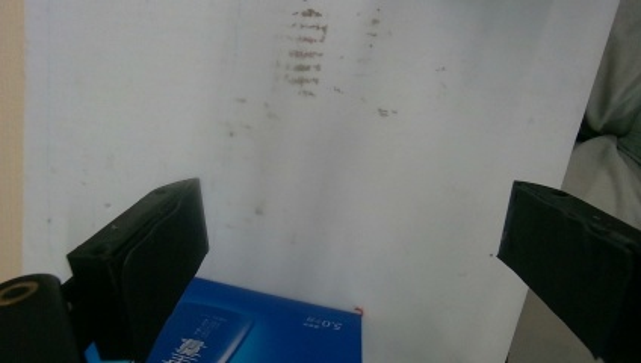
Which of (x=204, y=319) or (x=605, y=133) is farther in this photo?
(x=605, y=133)

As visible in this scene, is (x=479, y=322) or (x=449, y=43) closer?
(x=449, y=43)

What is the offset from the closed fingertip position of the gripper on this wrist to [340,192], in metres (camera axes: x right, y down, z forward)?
(0.009, 0.002, 0.186)

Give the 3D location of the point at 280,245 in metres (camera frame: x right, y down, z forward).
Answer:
(-0.039, 0.061, 0.314)

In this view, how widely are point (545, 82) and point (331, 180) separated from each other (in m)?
0.20

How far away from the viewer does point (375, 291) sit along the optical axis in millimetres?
312

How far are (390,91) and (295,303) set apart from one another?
214mm

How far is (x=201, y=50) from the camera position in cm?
29.2

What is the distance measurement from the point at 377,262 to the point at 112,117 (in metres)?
0.29

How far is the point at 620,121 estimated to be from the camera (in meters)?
0.41

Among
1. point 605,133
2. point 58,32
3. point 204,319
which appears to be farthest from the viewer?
point 605,133

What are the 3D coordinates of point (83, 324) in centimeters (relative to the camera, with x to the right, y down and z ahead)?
(-4.5, 2.7, 6.2)

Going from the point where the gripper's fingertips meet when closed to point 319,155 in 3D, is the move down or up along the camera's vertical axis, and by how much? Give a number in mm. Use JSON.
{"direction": "up", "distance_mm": 32}

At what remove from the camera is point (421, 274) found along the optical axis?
0.30 metres

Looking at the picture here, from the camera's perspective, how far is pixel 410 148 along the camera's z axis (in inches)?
11.32

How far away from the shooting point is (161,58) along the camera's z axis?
11.67 inches

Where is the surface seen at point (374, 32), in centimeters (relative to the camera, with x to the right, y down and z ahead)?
(4.5, -12.5, 27.5)

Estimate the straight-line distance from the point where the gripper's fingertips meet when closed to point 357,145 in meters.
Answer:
0.18

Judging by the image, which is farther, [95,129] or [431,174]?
[95,129]

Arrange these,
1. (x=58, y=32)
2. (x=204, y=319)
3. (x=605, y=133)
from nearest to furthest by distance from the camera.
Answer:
(x=204, y=319)
(x=58, y=32)
(x=605, y=133)

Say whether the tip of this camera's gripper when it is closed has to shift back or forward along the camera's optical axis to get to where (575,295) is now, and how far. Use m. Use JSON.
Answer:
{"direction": "back", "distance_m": 0.043}

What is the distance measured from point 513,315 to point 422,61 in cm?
24.6

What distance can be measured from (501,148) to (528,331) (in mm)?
505

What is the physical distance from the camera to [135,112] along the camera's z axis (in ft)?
1.01

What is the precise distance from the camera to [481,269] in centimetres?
29.9

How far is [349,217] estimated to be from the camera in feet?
0.99

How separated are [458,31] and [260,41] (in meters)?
0.17
